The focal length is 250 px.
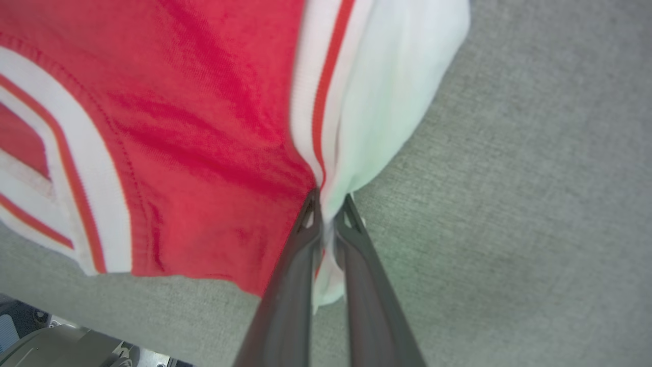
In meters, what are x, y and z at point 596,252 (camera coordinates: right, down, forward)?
(0.121, 0.032, 0.103)

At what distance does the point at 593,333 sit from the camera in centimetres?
11.3

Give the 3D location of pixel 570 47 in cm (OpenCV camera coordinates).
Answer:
(9.1, -5.0, 8.6)

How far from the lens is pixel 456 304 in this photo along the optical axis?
109mm

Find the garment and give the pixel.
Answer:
[204,127]

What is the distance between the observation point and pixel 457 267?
10.4cm

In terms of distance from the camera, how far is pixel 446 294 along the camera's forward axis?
0.11 metres

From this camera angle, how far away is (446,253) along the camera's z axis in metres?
0.10

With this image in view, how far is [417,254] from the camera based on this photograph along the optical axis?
104 millimetres

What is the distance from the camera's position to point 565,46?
86 mm

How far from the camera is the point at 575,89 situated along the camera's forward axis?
89mm

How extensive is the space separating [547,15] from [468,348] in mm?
144
